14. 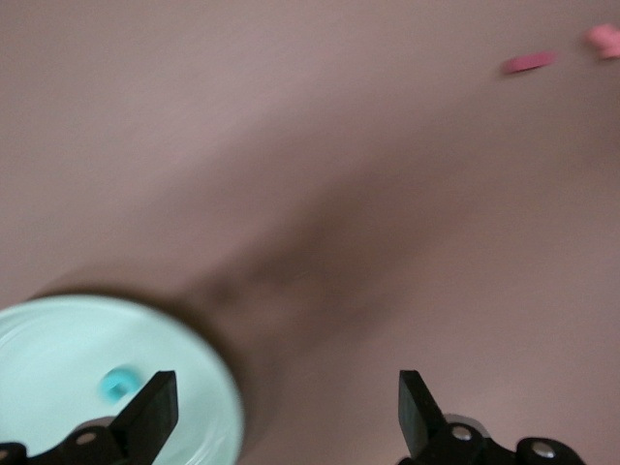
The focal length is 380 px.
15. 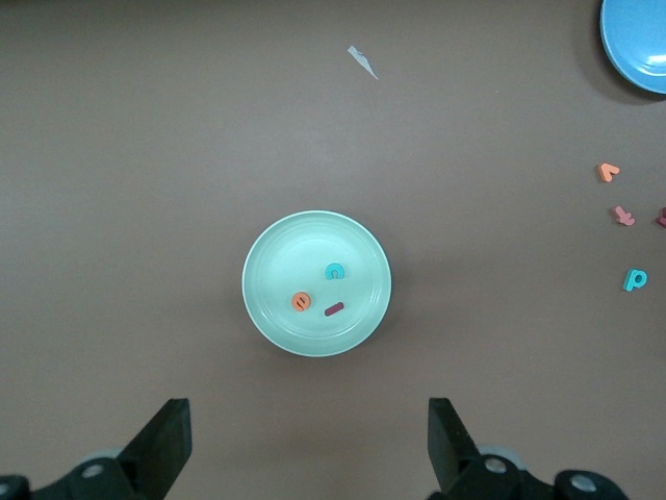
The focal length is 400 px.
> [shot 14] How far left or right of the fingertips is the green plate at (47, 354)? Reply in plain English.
Roughly 6.5in left.
